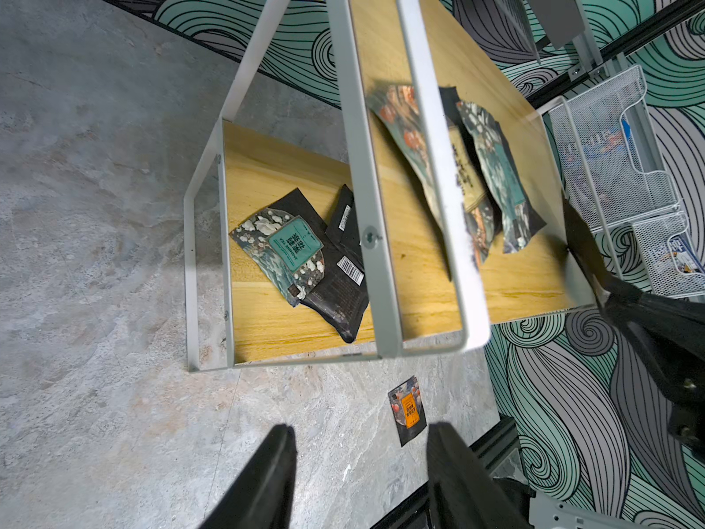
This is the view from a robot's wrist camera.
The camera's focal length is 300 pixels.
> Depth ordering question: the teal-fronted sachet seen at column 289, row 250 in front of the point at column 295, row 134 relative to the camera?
Yes
